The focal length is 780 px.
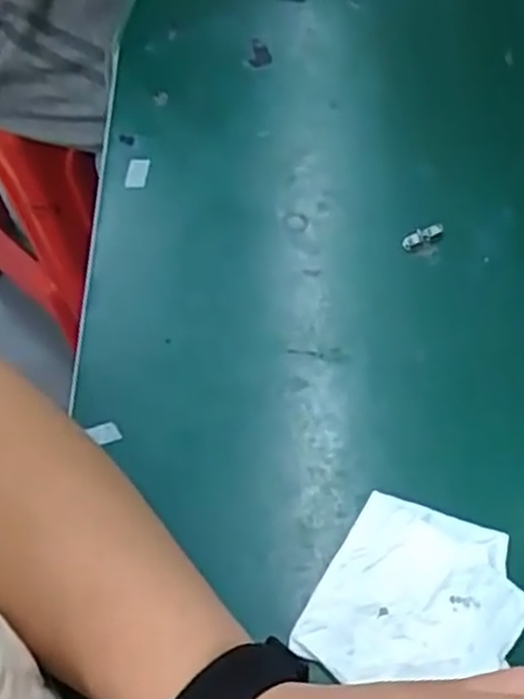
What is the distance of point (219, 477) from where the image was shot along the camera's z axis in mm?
388

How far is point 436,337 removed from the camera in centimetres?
42.2

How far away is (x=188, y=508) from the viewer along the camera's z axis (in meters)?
0.380

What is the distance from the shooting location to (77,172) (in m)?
0.930

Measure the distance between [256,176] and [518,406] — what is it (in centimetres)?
20.9

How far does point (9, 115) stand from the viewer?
862 mm

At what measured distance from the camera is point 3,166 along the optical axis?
99.0 cm

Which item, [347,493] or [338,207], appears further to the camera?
[338,207]

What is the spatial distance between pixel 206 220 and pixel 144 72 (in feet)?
0.371

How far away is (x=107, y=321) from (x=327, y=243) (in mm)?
129

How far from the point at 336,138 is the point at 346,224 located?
6.3 cm

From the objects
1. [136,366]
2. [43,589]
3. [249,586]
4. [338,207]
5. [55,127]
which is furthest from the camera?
[55,127]

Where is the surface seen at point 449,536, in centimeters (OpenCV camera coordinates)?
(8.9, 8.9, 35.7)

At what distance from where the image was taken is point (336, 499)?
1.238 ft

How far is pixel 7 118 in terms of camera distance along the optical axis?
87.1cm

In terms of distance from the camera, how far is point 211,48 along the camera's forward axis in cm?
53.7

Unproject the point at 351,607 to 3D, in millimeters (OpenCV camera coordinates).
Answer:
(40, 116, 342)

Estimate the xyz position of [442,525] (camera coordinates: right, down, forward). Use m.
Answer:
(0.086, 0.084, 0.360)

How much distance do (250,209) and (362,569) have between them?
225 millimetres

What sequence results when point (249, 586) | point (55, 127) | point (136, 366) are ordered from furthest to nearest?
point (55, 127)
point (136, 366)
point (249, 586)

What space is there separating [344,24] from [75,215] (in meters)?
0.529

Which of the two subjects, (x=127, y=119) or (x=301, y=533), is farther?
(x=127, y=119)
